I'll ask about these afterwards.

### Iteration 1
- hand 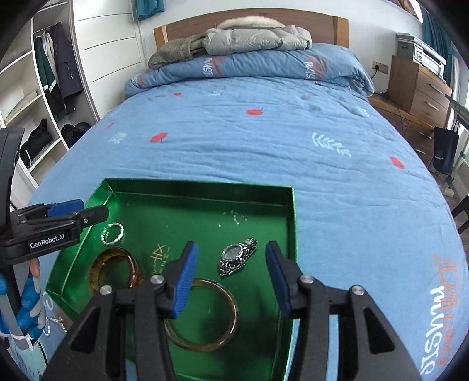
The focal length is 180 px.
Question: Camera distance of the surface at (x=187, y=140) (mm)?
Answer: About 361 millimetres.

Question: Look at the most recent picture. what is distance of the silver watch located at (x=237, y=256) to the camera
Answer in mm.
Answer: Depth: 168 millimetres.

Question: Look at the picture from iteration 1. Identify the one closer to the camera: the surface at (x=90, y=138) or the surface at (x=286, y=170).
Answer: The surface at (x=286, y=170) is nearer.


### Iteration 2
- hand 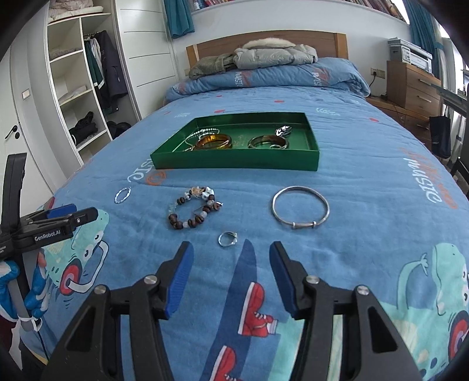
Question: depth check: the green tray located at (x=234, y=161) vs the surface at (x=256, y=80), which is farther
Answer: The surface at (x=256, y=80) is further.

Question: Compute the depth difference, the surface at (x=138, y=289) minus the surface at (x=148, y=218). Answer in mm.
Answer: Roughly -170 millimetres.

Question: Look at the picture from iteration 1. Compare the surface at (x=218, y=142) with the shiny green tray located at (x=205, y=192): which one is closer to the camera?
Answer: Should be the shiny green tray located at (x=205, y=192).

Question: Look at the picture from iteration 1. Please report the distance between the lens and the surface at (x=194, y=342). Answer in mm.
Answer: Its depth is about 125 millimetres.


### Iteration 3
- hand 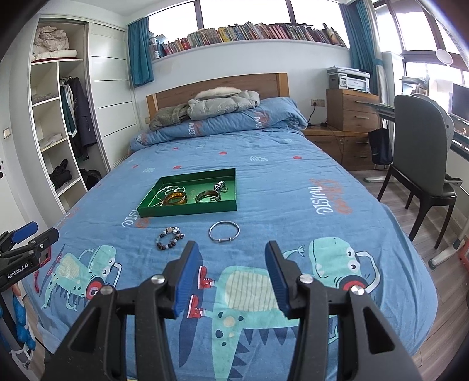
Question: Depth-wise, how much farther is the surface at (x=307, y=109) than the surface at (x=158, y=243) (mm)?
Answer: Close to 1296 millimetres.

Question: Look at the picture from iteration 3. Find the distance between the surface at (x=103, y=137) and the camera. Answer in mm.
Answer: 1321 millimetres or so.

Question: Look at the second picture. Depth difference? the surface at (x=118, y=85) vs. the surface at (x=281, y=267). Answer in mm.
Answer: Just about 943 millimetres.

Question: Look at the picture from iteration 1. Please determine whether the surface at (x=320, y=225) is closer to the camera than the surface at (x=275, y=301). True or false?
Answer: false

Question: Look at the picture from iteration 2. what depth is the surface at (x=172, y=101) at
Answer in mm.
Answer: Around 1251 millimetres.

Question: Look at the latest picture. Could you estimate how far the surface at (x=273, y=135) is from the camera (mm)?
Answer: About 1185 millimetres from the camera.

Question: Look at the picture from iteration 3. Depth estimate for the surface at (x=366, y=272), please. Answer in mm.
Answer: 246 millimetres from the camera.

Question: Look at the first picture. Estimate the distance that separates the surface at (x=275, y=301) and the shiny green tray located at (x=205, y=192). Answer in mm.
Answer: Looks like 155 millimetres.

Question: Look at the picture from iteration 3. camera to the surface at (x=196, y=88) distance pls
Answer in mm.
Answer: Its depth is about 1625 millimetres.

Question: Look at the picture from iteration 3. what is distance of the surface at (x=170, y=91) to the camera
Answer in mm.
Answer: Looks like 1655 millimetres.

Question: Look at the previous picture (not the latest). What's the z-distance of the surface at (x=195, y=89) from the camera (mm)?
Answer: The camera is 1183 millimetres from the surface at (x=195, y=89).

